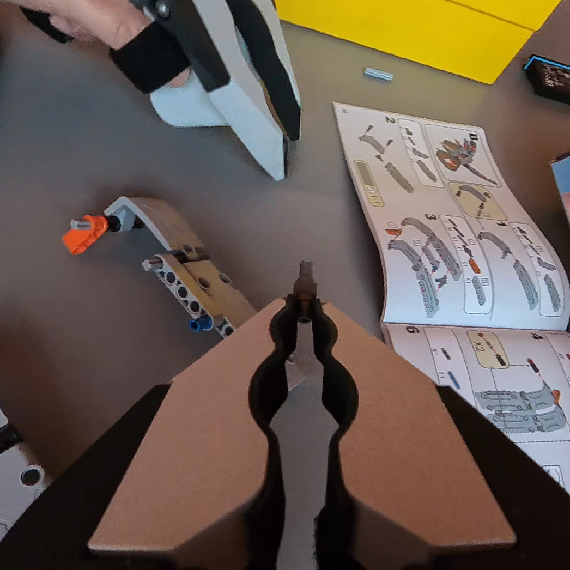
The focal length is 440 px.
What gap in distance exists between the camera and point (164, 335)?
20.3 cm

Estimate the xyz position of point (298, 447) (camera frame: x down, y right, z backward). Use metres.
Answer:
(0.073, 0.007, -0.185)

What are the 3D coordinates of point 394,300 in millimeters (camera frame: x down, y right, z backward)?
(11, 59, -229)

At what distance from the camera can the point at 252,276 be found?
0.761 feet

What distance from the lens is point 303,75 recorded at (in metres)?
0.341

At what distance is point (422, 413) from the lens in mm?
83

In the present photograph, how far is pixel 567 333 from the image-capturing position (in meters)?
0.254

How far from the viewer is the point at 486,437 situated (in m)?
0.077

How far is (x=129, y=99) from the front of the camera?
0.283m

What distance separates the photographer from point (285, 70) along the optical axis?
0.265 meters

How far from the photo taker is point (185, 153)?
270mm
